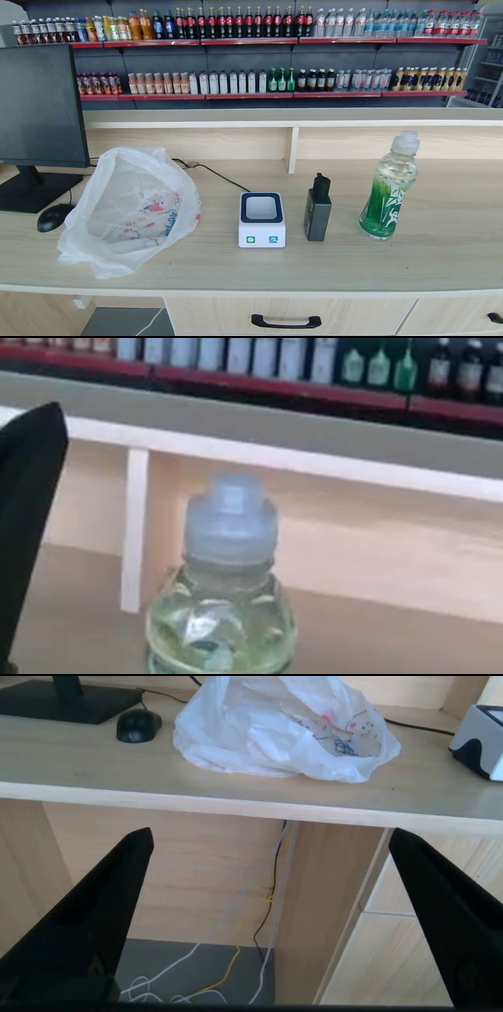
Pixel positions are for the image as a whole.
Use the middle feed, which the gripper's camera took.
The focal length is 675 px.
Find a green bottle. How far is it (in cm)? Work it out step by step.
Location: (217, 635)
Opposite edges: (145, 631), (295, 631)
Span in the image = 295 - 145 = 150 px
Real span: about 5.6 cm
Depth = focal length * real span / span in the image = 675 * 5.6 / 150 = 25.2 cm
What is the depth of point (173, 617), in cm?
24.8
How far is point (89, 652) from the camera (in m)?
0.532
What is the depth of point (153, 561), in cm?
60.8
